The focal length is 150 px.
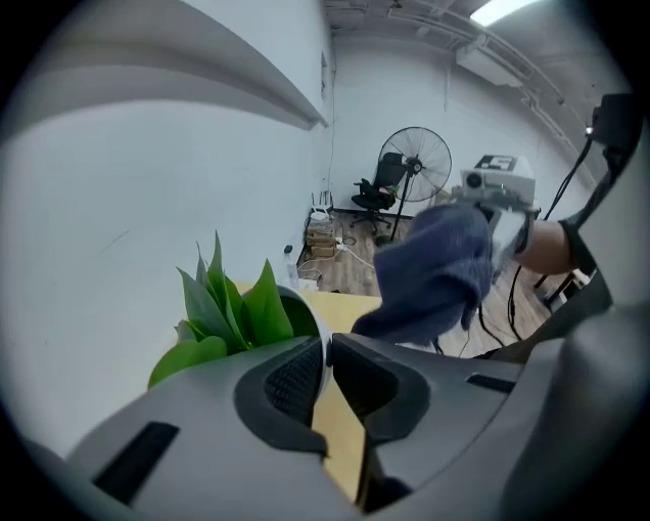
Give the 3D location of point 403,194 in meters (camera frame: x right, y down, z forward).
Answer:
(0.850, -0.711, 1.493)

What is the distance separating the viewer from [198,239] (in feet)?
1.308

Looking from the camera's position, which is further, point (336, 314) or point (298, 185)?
point (298, 185)

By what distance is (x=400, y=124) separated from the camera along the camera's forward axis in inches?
64.73

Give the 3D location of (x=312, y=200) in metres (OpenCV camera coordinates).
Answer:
(-0.163, -0.773, 1.883)

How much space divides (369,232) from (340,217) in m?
0.600

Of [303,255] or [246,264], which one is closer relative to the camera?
[246,264]

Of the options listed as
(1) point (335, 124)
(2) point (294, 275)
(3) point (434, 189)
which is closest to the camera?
(2) point (294, 275)

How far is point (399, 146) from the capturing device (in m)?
1.253

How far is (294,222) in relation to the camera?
134.2 cm

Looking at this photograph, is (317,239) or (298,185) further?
(317,239)

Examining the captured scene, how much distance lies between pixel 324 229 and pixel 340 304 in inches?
50.62

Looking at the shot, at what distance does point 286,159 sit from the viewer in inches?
38.56

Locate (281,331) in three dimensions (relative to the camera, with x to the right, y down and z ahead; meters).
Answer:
(-0.032, 0.052, 0.105)

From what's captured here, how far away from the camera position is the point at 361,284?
4.747 ft

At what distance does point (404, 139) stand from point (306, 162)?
1023 millimetres

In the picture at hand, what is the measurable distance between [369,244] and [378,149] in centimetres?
144.4

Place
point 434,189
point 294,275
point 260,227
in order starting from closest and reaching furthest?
point 260,227, point 294,275, point 434,189

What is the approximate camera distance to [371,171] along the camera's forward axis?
2127mm

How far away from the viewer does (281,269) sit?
1.158m

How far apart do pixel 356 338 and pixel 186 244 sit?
0.502 m

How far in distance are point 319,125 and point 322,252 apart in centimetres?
161.9

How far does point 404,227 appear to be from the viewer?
2325 millimetres
